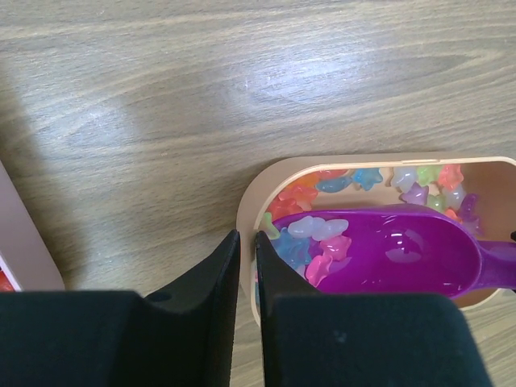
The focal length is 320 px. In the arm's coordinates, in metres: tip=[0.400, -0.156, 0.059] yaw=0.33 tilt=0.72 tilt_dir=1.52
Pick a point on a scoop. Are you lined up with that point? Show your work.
Scoop: at (407, 249)
Going straight down, the gripper lands at: (239, 228)
Error right in the picture ≈ 0.102 m
Error up in the picture ≈ -0.021 m
Picture right, in the arm's axes = (cos(yaw), sin(yaw)) = (cos(0.33), sin(0.33)) = (0.946, 0.324)
Picture up, in the arm's axes = (-sin(yaw), cos(yaw)) = (-0.324, 0.946)
Move = error right · picture right + error up · picture up = 0.102 · (0.946, 0.324) + (-0.021) · (-0.324, 0.946) = (0.103, 0.013) m
Goal = tip + move = (0.400, -0.156) + (0.103, 0.013) = (0.503, -0.143) m
Length of the move = √(0.103² + 0.013²) = 0.104 m
Lined up (within 0.02 m)? 0.104 ≥ 0.02, so no
